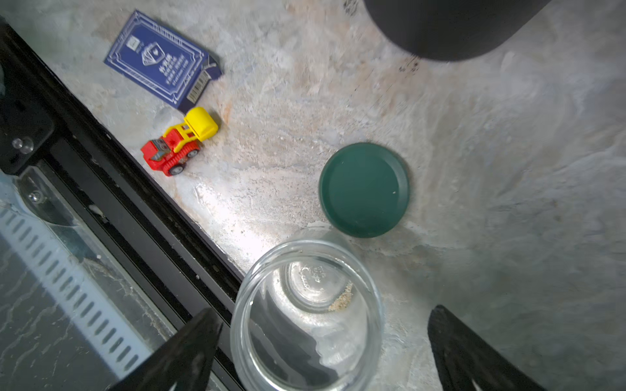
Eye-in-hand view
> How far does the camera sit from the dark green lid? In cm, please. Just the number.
19.9
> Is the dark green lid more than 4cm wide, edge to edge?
yes
